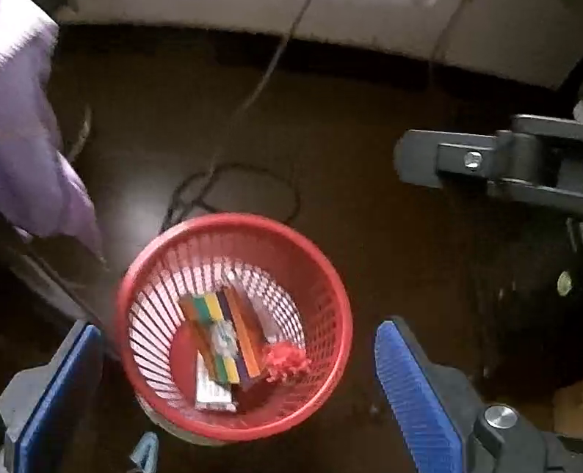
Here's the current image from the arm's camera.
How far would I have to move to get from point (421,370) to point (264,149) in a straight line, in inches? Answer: 36.2
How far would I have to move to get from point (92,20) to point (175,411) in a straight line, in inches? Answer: 37.4
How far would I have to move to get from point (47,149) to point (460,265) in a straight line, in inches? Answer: 35.1
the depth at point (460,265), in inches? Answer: 37.1
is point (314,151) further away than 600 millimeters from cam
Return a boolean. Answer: true
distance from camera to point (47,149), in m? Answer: 0.208
